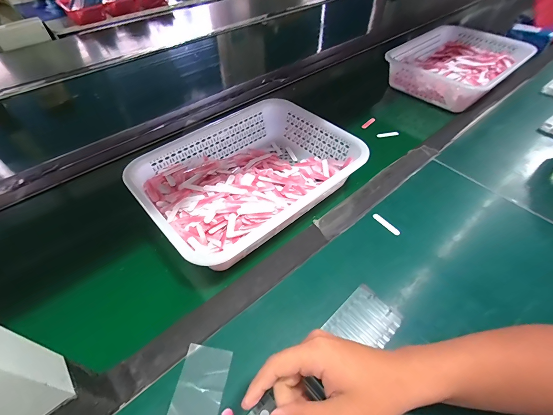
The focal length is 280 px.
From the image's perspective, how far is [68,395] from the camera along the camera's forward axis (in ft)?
0.772

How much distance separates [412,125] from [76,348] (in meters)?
0.893

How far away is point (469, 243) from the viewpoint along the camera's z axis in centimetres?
46.7

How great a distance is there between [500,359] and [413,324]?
0.118m

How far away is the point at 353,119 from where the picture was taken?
101.2 cm

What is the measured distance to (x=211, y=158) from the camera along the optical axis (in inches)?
22.19

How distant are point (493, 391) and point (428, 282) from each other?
0.184m

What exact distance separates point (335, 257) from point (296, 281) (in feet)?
0.248

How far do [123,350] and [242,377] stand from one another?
6.56 inches

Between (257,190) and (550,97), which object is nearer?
(257,190)

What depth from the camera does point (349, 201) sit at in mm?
509

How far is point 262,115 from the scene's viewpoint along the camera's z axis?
605 millimetres

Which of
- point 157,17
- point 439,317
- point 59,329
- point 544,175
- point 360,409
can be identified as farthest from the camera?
point 157,17

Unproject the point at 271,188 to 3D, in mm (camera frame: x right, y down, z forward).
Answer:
(-9, -31, 466)

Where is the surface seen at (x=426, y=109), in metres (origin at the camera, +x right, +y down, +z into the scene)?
(0.403, -0.264, 0.774)

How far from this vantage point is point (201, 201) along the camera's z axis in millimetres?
440

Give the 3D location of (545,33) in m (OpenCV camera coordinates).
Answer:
(0.937, -0.608, 1.015)

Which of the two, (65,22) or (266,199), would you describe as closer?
(266,199)

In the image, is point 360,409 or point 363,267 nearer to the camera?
point 360,409

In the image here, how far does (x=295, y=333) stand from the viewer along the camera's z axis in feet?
1.223

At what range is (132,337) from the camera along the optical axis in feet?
1.265

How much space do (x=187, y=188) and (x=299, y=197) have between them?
186mm

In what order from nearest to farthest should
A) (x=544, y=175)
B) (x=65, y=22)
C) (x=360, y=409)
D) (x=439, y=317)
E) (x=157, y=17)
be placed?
(x=360, y=409)
(x=439, y=317)
(x=544, y=175)
(x=65, y=22)
(x=157, y=17)
